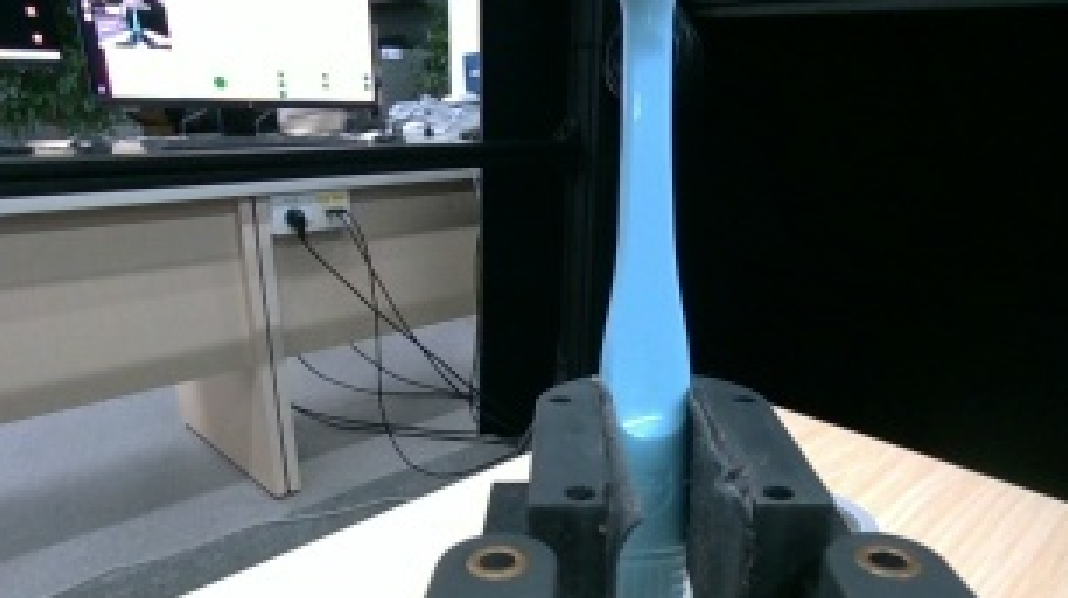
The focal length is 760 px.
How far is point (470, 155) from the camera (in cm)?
118.9
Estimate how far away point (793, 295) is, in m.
1.247
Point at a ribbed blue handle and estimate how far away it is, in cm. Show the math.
Location: (649, 547)
Edge pixels: (607, 388), (688, 388)
Size in pixels = 688 - 607 = 81 px
Real size ~ 1.0 cm
Distance = focal length * real size / size in pixels = 760 * 1.0 / 81 = 9.4 cm
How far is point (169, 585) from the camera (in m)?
1.419
